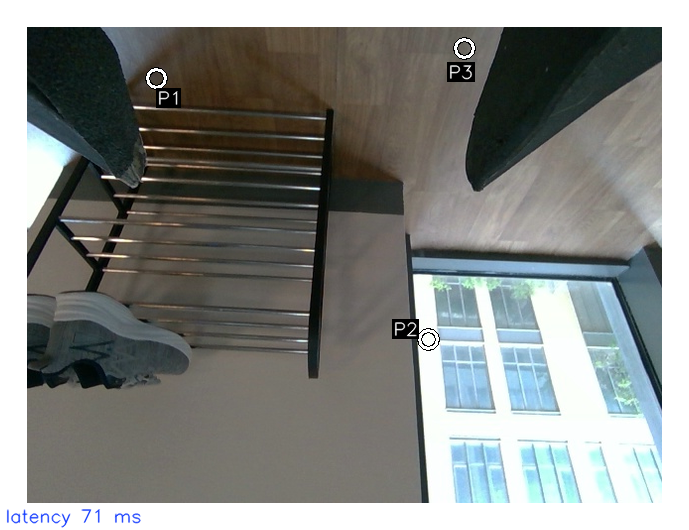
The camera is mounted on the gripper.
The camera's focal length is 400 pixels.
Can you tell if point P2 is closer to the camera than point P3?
No.

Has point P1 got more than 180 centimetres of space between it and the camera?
No.

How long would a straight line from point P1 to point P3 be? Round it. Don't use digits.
Fifty-nine centimetres.

